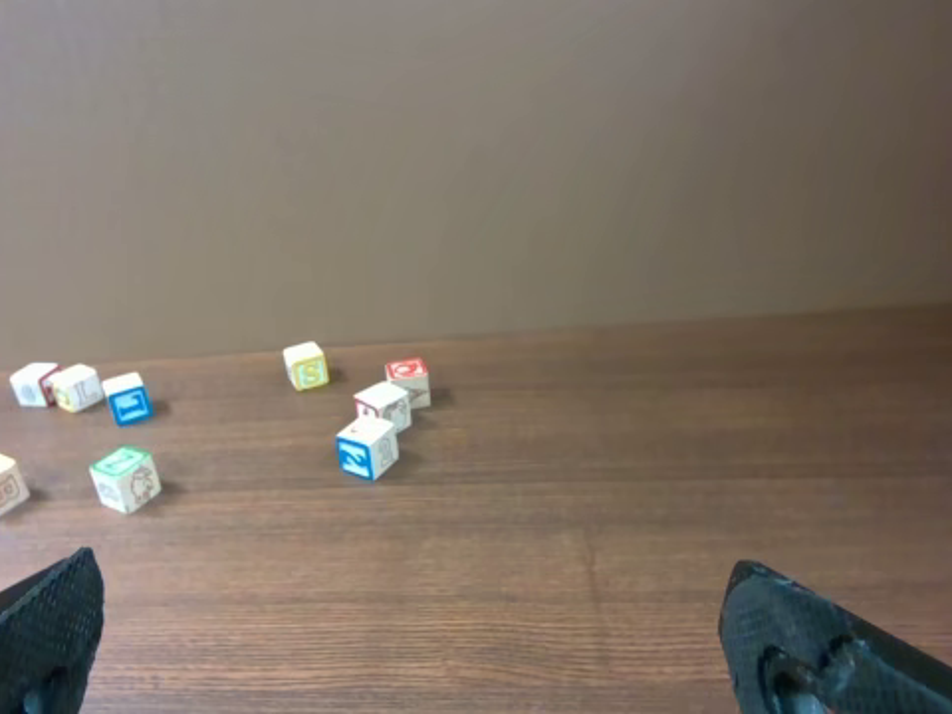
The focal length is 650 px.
Question: If the photo were rotated 180 degrees, which side would the neighbour cube at (125, 476) end up on, left or right?
Answer: right

Question: Suppose two grippers wait at opposite side edges of the image. Which one, right or left, has the longer reach to the neighbour cube at (125, 476)?
Answer: right

